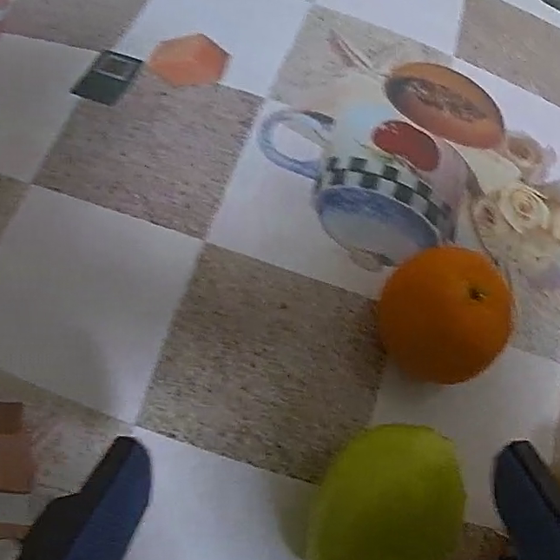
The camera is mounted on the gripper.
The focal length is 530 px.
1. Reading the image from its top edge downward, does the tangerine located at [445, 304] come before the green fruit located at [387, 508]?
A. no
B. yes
B
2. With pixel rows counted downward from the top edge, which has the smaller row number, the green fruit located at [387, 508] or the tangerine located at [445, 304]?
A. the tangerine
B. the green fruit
A
